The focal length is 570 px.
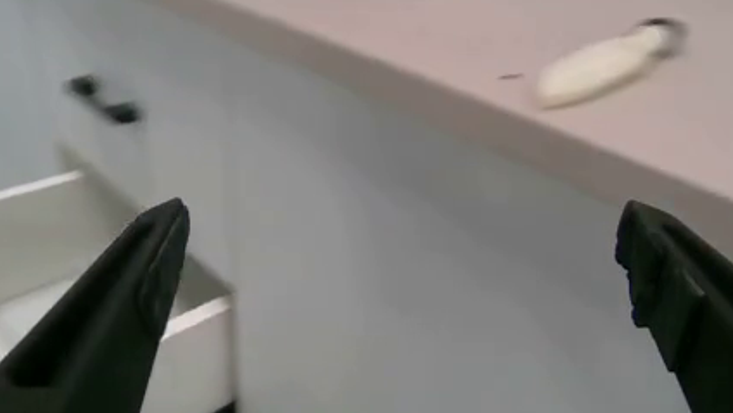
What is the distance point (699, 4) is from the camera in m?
0.478

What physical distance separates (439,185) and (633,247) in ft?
0.452

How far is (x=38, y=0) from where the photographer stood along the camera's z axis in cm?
63.3

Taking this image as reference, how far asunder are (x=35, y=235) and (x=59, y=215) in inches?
1.38

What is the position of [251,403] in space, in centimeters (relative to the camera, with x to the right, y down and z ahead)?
(-10.5, 18.0, 50.4)

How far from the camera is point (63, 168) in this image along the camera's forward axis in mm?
738

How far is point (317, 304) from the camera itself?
36.1 cm

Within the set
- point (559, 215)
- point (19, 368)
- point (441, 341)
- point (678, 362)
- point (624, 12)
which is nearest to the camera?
point (19, 368)

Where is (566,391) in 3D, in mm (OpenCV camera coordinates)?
(83, 78, 232)

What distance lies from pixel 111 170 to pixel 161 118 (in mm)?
168

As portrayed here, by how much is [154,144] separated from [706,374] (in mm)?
477

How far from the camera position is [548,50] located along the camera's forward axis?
0.933 feet

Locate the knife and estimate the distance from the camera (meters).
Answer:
(604, 63), 0.246 meters

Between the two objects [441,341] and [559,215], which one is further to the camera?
[441,341]

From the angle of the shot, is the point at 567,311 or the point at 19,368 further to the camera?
the point at 567,311

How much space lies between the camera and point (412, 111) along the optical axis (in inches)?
9.66

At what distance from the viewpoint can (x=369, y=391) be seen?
34.5 cm

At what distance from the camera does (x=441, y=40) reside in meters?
0.281
